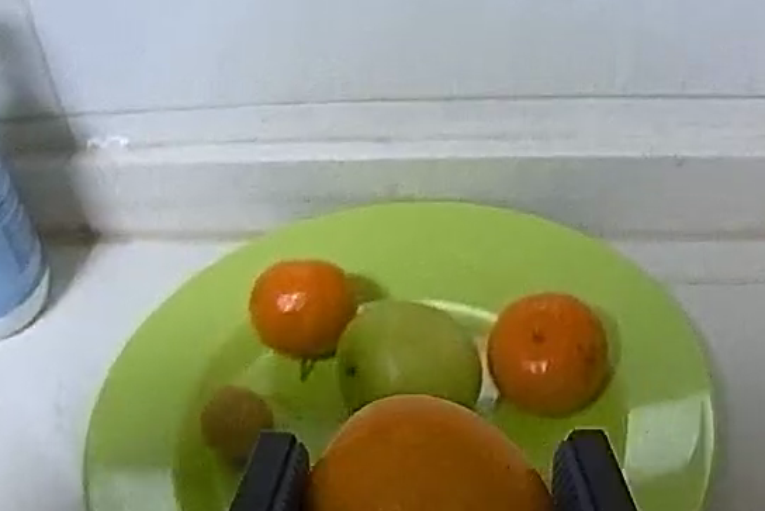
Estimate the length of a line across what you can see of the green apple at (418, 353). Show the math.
Physical size ≈ 4.7 cm
Edge pixels: (336, 355), (478, 352)
Apparent size = √((478 - 336)² + (355 - 352)²) = 142 px
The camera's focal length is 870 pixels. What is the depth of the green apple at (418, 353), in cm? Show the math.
Depth = focal length × physical size / apparent size = 870 × 4.7 / 142 = 28.8 cm
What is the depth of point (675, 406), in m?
0.285
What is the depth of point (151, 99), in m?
0.385
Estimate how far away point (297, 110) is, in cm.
37.9
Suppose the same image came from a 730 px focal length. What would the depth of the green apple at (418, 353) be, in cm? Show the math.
Depth = focal length × physical size / apparent size = 730 × 4.7 / 142 = 24.2 cm
